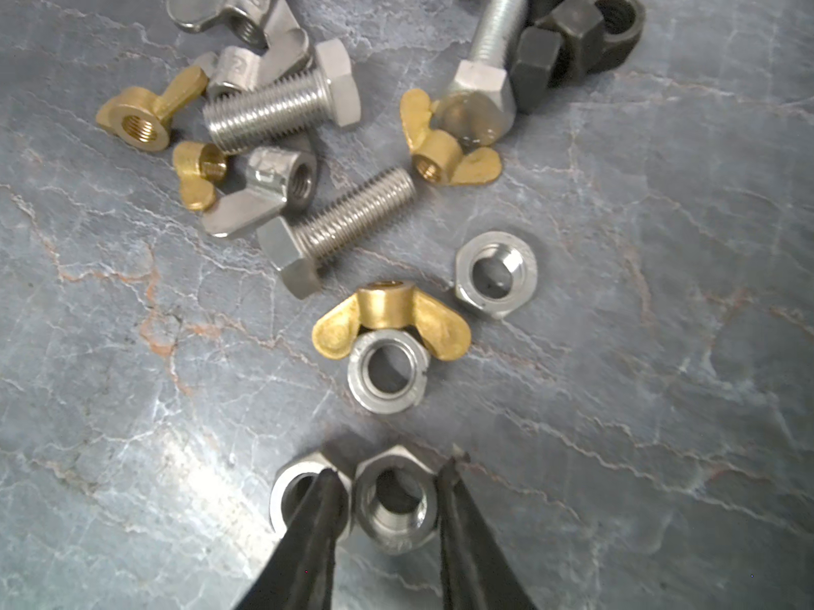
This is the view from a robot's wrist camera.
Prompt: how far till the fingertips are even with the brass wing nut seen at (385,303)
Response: 2.6cm

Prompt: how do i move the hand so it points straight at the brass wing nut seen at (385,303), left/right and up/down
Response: right: 0.1cm; up: 4.0cm

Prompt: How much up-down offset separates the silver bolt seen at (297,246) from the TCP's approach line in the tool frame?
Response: up: 5.4cm

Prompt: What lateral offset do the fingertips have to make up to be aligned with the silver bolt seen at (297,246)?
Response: left: 2.4cm

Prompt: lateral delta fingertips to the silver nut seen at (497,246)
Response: right: 3.6cm

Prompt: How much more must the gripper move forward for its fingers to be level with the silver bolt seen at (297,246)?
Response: 3.3cm

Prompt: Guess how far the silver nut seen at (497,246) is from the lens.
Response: 10.6cm

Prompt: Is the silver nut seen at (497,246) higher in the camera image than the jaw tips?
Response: yes

